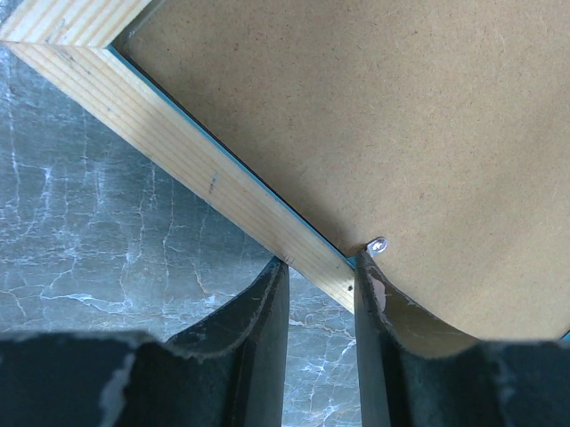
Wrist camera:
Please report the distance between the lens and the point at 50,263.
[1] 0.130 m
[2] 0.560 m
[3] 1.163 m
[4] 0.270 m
[1] 0.130 m
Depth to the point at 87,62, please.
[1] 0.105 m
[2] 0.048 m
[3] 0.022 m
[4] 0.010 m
[1] 0.105 m
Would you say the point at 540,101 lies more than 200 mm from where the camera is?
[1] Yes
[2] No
[2] No
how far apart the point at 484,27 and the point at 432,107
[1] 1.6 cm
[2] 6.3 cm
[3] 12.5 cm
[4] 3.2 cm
[4] 3.2 cm
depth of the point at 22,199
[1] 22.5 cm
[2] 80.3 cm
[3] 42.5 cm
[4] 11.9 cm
[4] 11.9 cm
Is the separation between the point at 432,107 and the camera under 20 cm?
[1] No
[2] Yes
[2] Yes
